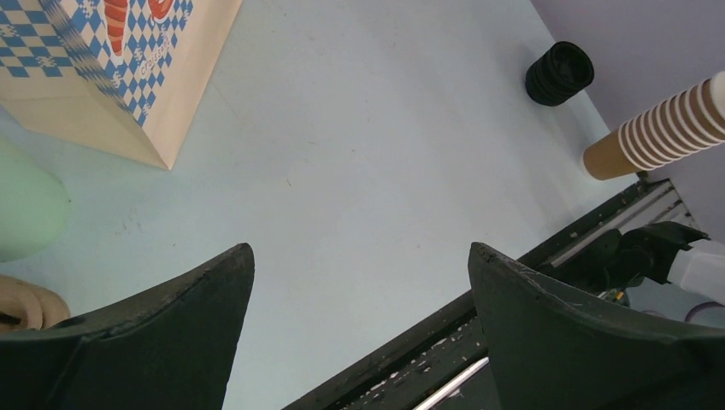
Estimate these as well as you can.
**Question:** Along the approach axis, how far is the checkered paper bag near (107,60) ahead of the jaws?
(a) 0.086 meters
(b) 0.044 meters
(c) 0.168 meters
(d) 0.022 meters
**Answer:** (c)

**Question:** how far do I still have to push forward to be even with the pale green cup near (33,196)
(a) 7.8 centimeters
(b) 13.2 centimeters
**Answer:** (b)

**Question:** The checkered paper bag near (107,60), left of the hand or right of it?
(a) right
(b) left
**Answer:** (b)

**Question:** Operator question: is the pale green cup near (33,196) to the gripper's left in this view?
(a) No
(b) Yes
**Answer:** (b)

